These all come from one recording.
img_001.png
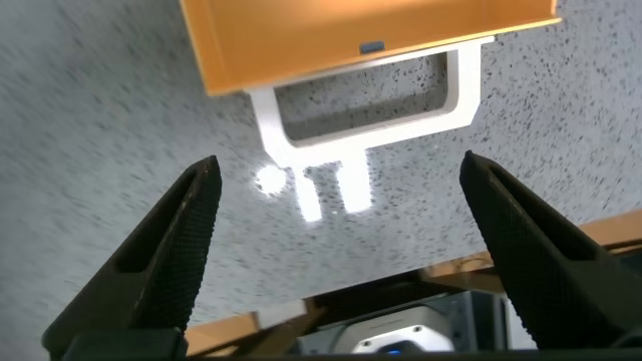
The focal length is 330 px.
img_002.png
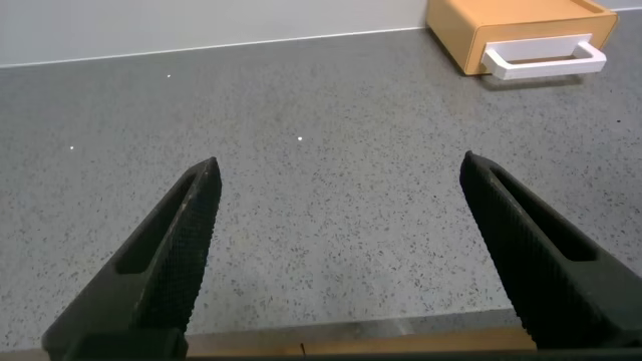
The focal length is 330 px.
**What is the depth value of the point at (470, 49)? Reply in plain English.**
Somewhere near 18.5in.

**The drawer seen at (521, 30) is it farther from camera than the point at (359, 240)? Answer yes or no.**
yes

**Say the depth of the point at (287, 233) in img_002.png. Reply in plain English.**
Estimated at 12.5in.

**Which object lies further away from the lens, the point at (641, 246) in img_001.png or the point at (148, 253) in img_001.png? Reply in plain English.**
Probably the point at (641, 246) in img_001.png.

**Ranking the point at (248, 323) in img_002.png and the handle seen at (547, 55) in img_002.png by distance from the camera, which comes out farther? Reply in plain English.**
The handle seen at (547, 55) in img_002.png is more distant.

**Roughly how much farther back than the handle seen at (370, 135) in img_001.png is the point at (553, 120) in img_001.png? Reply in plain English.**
Looks like 1.8in.

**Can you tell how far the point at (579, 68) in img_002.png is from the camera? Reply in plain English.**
Close to 17.1in.

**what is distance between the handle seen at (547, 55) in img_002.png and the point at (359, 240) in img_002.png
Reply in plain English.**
Close to 16.6in.

